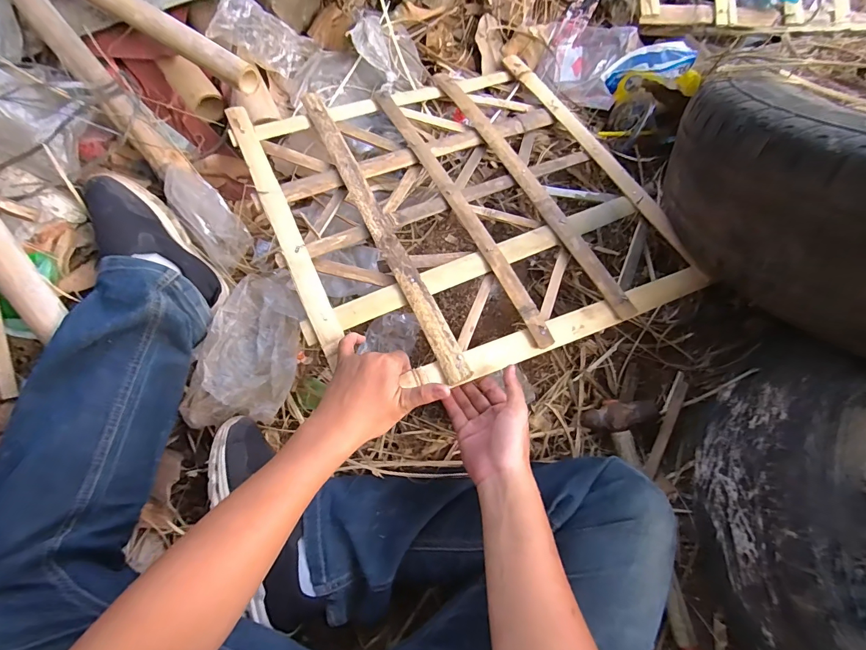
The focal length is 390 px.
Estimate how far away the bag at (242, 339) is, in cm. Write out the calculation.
Edges: (265, 273), (219, 425)
Physical size: about 21.9 cm
Apparent size = sqrt((265 - 219)^2 + (425 - 273)^2) = 159 px
Distance from the camera = focal length * physical size / apparent size = 390 * 21.9 / 159 = 53.7 cm
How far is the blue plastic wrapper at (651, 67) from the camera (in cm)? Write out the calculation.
Edges: (601, 79), (698, 72)
Physical size: about 15.4 cm
Apparent size = sqrt((698 - 601)^2 + (79 - 72)^2) = 97 px
Distance from the camera = focal length * physical size / apparent size = 390 * 15.4 / 97 = 61.9 cm
